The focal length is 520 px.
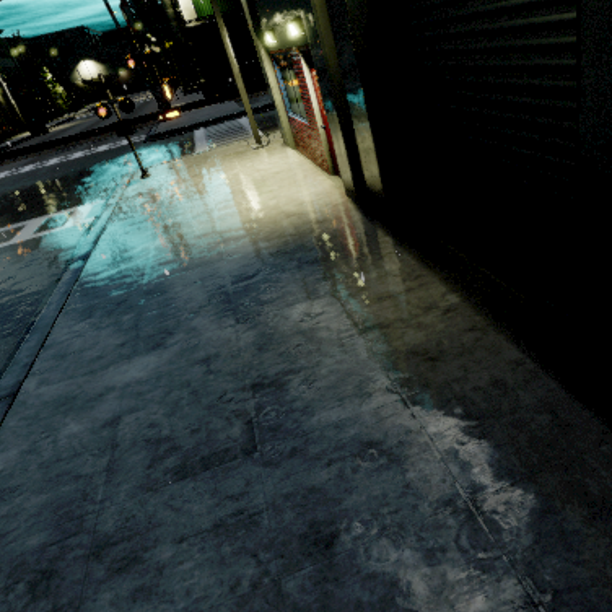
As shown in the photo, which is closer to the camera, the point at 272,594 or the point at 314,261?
the point at 272,594

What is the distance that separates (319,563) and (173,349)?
377 cm

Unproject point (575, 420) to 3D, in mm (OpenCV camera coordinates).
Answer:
(1897, 805, 3365)

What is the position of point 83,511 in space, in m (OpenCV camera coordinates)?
(-1.67, 1.59, 4.11)

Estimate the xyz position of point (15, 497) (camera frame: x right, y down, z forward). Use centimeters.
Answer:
(-236, 161, 455)

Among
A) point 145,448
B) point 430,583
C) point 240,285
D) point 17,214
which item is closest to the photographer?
point 430,583

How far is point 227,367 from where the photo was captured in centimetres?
552

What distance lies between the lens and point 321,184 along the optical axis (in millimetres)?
11479

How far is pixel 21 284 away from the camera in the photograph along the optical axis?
11.6m

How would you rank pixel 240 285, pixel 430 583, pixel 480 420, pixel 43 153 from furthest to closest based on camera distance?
pixel 43 153 → pixel 240 285 → pixel 480 420 → pixel 430 583

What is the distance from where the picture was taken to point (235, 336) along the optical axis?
6.12 metres

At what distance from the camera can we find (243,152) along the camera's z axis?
1801cm

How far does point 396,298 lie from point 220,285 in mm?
2878

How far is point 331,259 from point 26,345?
13.8ft

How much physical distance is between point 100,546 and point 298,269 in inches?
178

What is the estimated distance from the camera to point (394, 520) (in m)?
3.10

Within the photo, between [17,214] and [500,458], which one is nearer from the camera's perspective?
[500,458]

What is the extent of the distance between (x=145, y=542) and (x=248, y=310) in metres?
3.46

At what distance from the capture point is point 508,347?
4378 millimetres

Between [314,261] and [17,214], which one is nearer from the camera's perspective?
[314,261]

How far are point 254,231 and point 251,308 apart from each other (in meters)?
3.22

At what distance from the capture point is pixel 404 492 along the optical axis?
10.8 ft

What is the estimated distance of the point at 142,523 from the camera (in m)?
3.80
